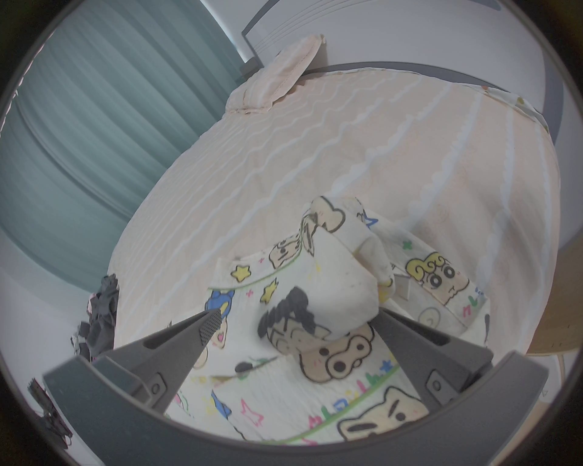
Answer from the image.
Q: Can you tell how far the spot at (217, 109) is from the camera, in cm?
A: 107.7 cm
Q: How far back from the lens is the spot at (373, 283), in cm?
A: 6.1 cm
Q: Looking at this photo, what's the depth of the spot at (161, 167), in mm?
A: 1085 mm
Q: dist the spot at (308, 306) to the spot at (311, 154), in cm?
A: 20.6 cm
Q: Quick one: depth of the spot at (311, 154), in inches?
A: 8.4 in
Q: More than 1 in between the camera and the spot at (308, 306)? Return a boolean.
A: true
